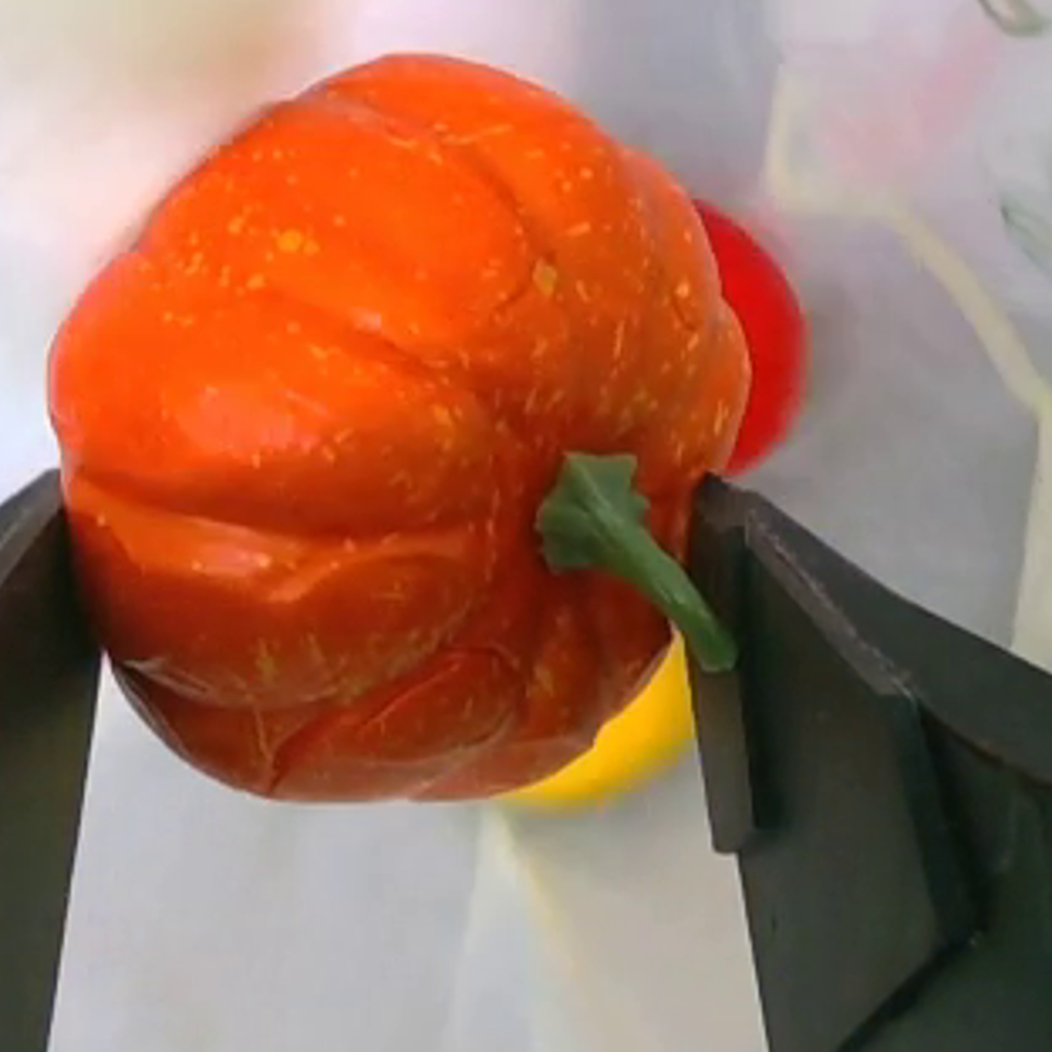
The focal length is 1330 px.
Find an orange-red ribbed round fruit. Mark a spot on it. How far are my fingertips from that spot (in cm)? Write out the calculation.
Where the fingertips would meet: at (415, 519), depth ≈ 14.9 cm
Orange-red ribbed round fruit: at (423, 284), depth ≈ 12.2 cm
Forward = object depth − fingertip depth = 12.2 − 14.9 = -2.7 cm
Right of the fingertips ≈ 0.1 cm
Down from the fingertips ≈ -2.5 cm
Distance = √(forward² + right² + down²) = √((-2.7)² + 0.1² + (-2.5)²) = 3.7 cm
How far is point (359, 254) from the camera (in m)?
0.124
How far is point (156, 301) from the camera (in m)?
0.126
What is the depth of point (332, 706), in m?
0.123
